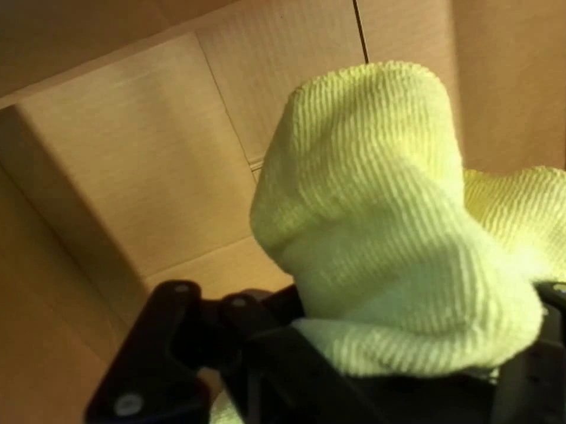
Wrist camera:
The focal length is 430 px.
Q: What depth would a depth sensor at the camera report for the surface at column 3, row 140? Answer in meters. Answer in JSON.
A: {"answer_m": 0.285}
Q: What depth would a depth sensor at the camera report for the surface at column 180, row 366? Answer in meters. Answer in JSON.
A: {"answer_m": 0.093}
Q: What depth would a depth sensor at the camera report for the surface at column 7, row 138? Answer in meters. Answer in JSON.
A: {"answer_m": 0.284}
